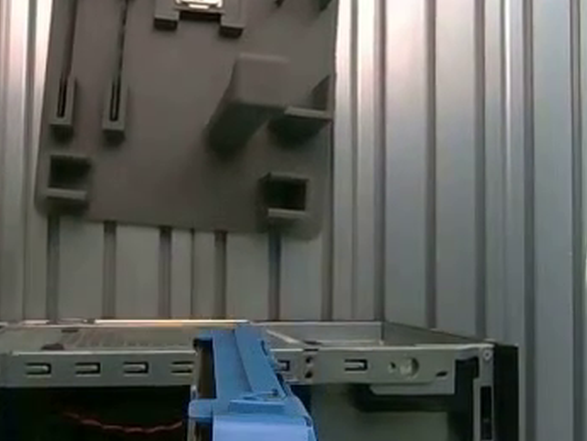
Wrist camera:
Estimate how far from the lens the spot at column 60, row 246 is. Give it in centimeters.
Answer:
46.3 cm, roughly.
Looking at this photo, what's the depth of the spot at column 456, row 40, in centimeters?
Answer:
Close to 54.3 cm.
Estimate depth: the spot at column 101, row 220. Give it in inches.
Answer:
Around 18.3 in.
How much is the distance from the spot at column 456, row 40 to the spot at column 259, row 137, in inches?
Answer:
That's roughly 6.9 in.
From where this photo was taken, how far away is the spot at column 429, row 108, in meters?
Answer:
I'd say 0.534 m.
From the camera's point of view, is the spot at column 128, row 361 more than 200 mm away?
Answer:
Yes.
